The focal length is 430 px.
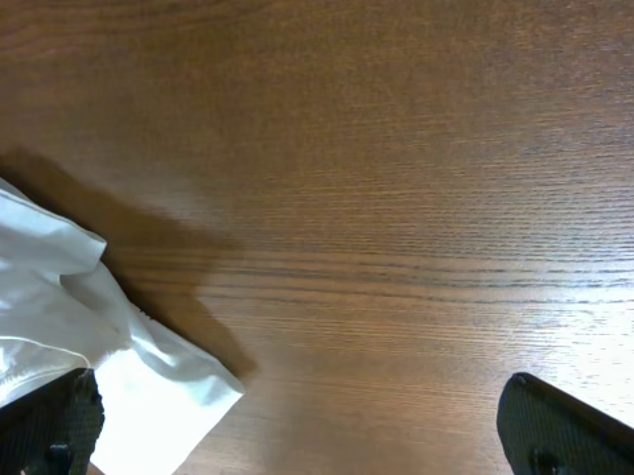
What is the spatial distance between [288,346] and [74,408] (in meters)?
0.221

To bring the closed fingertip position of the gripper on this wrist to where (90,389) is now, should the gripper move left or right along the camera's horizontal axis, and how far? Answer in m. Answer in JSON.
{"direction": "left", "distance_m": 0.045}

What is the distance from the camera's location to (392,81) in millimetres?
216

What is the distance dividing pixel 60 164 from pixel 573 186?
307 millimetres

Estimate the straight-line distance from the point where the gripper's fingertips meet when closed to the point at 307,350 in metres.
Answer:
0.205

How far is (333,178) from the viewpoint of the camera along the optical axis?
0.242m

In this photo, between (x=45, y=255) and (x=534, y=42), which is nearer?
(x=534, y=42)

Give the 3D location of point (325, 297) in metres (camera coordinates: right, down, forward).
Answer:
(0.005, 0.038, 0.274)

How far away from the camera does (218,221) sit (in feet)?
0.884

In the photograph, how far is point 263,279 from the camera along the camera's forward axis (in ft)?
0.916

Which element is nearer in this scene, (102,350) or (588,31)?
(588,31)

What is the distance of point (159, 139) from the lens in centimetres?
25.6

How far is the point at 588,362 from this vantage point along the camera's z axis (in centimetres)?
25.4

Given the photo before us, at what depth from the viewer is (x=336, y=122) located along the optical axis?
0.230 metres

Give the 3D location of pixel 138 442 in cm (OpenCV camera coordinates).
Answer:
(-13.3, 15.3, 31.2)

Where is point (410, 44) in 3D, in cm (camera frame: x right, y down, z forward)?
(4.5, -9.3, 20.7)

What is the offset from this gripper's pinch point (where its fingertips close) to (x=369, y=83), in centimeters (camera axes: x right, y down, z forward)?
(3.0, -11.3, 12.4)

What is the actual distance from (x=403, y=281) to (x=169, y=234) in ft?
0.505

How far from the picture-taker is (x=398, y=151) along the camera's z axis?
22.9 cm

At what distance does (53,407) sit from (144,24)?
0.721 feet

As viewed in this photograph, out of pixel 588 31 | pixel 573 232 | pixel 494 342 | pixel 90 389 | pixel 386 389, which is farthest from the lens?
pixel 386 389

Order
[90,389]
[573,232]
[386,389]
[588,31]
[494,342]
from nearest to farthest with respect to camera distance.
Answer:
1. [90,389]
2. [588,31]
3. [573,232]
4. [494,342]
5. [386,389]

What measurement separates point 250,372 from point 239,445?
0.267ft

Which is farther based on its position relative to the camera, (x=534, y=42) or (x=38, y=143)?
(x=38, y=143)

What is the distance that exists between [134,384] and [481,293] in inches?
9.29

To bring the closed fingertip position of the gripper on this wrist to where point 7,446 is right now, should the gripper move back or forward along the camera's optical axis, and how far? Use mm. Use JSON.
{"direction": "back", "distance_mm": 31}

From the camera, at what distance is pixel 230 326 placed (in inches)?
11.88
